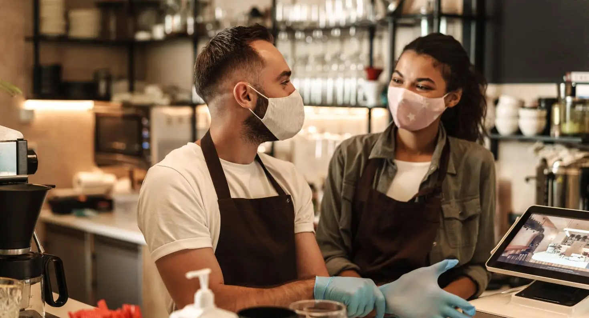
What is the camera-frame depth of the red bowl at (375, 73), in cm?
379.3
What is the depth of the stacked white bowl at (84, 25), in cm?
516.0
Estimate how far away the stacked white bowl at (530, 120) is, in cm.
320.9
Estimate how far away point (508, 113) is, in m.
3.322
